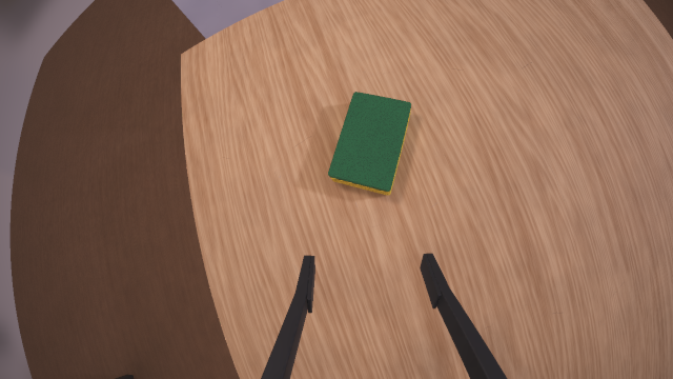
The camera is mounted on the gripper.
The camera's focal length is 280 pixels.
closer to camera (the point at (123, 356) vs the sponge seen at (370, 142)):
the sponge seen at (370, 142)
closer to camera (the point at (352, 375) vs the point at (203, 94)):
the point at (352, 375)
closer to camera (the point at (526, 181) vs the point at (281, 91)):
the point at (526, 181)
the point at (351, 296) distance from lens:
11.9in
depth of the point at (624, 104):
10.6in
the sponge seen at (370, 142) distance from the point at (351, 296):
6.8in
